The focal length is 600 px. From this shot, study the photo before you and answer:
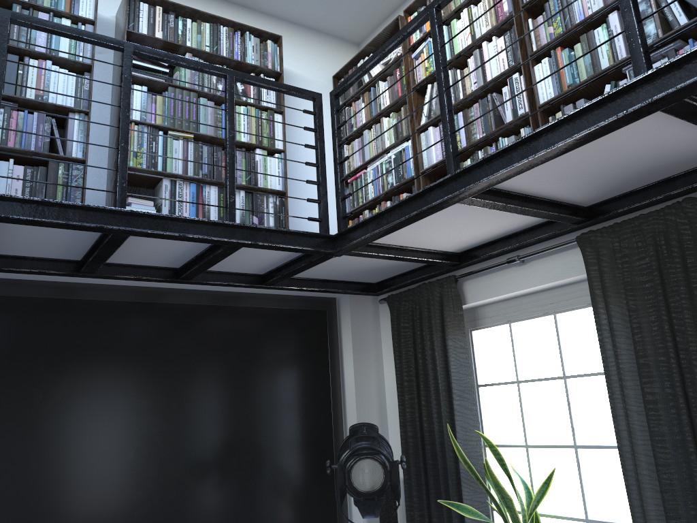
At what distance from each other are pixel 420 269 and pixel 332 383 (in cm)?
99

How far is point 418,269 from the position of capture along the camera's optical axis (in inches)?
155

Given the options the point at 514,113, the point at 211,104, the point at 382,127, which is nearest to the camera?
the point at 514,113

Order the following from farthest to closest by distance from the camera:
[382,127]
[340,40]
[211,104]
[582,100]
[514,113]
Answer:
1. [340,40]
2. [382,127]
3. [211,104]
4. [514,113]
5. [582,100]

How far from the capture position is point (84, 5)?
3.47 m

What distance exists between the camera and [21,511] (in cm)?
297

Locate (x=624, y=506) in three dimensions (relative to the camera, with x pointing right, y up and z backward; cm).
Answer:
(129, -125, -281)

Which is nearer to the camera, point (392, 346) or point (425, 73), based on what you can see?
point (425, 73)

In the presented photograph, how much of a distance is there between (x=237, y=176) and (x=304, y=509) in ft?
6.94

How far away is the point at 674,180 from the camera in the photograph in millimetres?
2568

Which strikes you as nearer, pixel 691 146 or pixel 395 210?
pixel 691 146

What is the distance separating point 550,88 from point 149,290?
2.50 metres

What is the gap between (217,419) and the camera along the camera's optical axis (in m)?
3.62

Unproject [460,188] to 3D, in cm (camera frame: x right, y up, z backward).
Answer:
(45, 20, -241)

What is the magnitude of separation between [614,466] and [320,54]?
344 centimetres

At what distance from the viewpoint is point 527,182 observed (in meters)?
2.52

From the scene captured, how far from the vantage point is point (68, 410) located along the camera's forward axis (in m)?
3.20

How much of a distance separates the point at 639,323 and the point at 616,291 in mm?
180

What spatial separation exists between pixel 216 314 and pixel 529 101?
223 centimetres

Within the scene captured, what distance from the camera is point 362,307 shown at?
14.0ft

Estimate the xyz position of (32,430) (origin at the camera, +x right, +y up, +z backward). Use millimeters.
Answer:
(-1619, -986, -3088)

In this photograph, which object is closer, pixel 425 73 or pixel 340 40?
pixel 425 73

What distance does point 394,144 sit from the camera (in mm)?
3907
